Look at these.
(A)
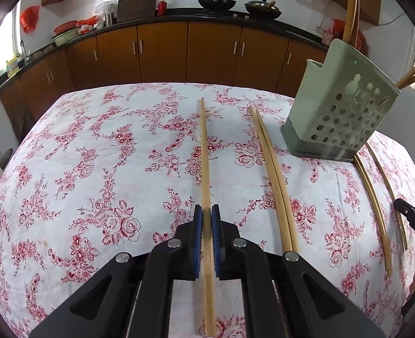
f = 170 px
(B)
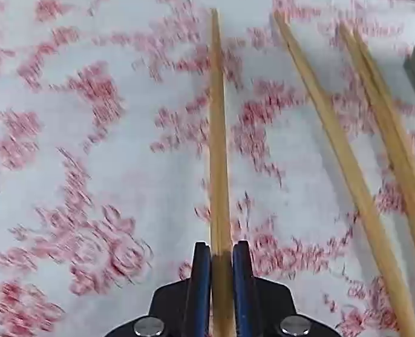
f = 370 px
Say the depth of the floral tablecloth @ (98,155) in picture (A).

15cm from the camera.

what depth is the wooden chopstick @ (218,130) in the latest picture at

The depth is 16cm.

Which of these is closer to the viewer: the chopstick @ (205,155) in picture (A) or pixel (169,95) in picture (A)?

It's the chopstick @ (205,155) in picture (A).

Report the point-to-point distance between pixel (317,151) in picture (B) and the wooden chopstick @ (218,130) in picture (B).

Roughly 5cm.

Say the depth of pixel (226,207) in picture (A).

I'd say 13cm.

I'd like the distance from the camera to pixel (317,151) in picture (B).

Depth: 17cm.

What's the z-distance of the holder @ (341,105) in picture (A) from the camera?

Close to 12cm.

